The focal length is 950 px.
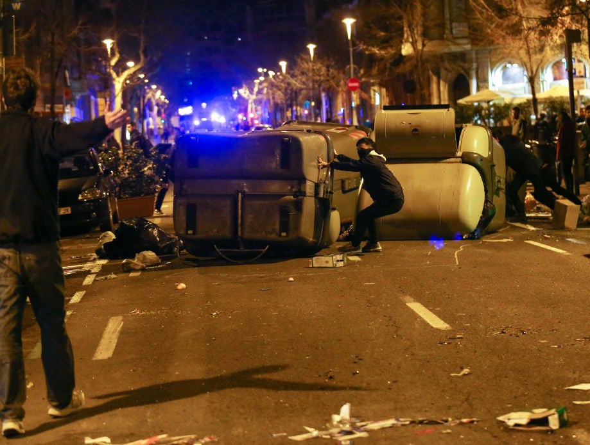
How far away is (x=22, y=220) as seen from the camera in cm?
558

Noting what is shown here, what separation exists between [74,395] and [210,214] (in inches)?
300

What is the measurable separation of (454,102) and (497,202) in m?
42.8

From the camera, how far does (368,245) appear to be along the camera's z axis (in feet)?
45.9

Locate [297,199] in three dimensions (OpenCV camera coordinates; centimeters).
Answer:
(3, -31, 1291)

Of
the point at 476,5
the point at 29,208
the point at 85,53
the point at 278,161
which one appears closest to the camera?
the point at 29,208

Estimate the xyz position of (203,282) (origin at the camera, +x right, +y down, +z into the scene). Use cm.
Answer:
(-112, 74, 1173)

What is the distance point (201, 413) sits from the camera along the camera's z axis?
576 centimetres

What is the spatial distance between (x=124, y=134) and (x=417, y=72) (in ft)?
57.6

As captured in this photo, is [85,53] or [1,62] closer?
[1,62]

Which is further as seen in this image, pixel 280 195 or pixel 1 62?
pixel 1 62

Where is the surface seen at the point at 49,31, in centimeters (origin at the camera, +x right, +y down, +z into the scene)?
(-1280, -1000, 4978)

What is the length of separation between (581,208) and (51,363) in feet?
42.5

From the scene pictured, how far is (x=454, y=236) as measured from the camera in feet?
49.2

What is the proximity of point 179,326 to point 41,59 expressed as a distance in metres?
44.9

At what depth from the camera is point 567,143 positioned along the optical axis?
2064cm

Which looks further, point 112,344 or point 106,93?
point 106,93

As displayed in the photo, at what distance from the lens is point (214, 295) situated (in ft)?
34.9

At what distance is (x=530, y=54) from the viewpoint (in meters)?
45.5

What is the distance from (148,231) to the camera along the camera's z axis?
14.8 metres

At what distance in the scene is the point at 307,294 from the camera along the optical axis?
409 inches

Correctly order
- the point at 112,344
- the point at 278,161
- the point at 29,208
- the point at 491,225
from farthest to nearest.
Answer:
the point at 491,225, the point at 278,161, the point at 112,344, the point at 29,208

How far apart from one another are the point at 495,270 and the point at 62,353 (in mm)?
7073
